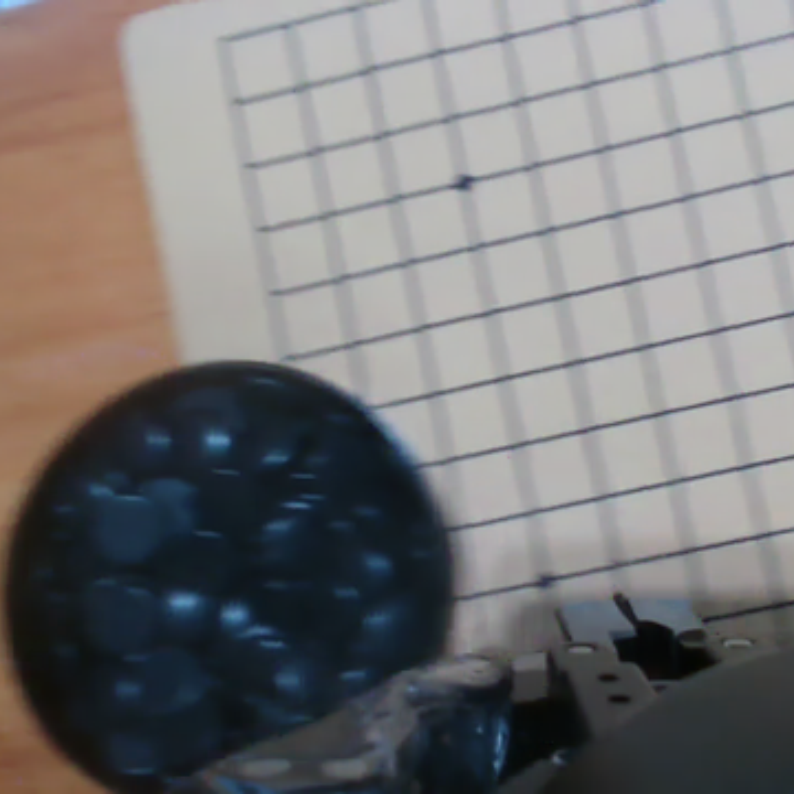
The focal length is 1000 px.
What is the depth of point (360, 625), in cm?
29.1
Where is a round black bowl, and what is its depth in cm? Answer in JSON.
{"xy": [228, 565], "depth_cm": 29.6}
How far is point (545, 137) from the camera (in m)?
0.335
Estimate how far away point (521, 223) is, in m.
0.334
